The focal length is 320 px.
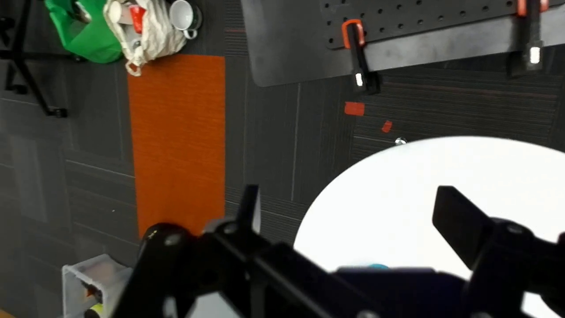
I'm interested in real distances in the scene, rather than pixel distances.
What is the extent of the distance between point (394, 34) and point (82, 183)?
2079 mm

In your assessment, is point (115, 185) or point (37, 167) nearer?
point (115, 185)

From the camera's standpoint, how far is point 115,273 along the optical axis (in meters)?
1.910

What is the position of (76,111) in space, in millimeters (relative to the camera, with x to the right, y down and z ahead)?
(-1192, -276, 1848)

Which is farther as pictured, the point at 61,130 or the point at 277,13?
the point at 61,130

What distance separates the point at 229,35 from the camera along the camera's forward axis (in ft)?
4.464

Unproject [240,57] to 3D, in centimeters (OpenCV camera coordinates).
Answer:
(-18.7, -43.2, 136.3)

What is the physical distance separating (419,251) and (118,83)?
166.1 cm

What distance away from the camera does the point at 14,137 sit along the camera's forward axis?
2.141 m

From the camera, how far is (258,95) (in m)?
1.370

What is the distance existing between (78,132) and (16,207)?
988 mm

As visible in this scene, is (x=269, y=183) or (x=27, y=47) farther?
(x=27, y=47)

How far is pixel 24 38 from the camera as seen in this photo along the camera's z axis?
1739mm

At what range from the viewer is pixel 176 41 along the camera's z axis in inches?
55.58

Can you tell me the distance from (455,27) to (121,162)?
5.850ft

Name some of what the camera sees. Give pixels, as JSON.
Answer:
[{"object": "cup", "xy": [378, 266]}]

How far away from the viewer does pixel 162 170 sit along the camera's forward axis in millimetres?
1687

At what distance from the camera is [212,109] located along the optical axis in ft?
4.850
